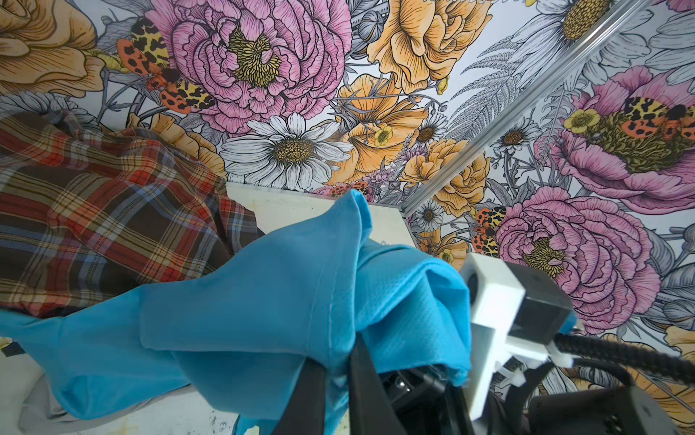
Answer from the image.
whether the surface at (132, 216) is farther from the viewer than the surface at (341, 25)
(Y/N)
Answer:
N
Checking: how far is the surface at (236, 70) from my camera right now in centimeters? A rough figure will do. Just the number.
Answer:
46
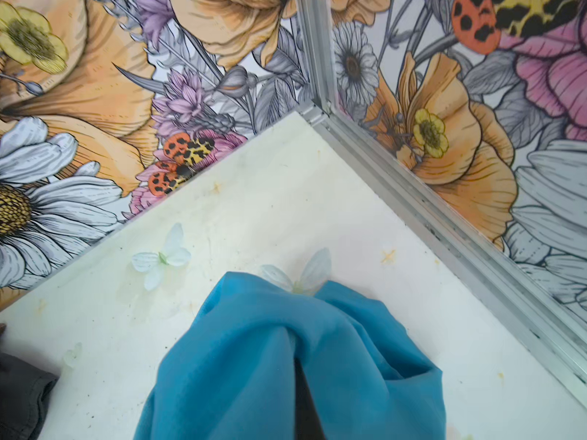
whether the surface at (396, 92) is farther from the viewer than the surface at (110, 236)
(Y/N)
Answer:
N
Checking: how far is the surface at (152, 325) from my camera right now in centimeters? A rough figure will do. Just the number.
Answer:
35
